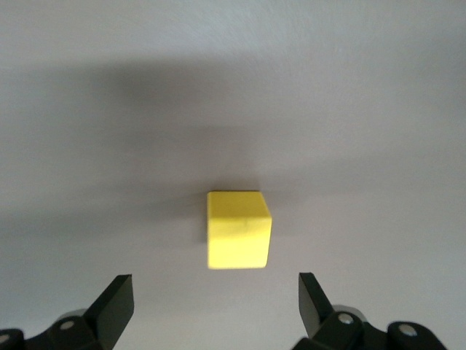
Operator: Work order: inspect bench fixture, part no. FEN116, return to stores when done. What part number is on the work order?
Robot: The part number is FEN116.
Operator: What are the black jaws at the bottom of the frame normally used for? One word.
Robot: Gripping
Operator: Please report the left/right offset of the block itself at (239, 229) from the gripper.
Robot: 1.5 cm right to line up with the block itself at (239, 229).
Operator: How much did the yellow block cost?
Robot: Can't tell from the photo.
Operator: If I'm looking through this camera, how far away is the block itself at (239, 229)?
Robot: About 21.5 cm.
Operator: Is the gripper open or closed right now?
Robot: The gripper is open.
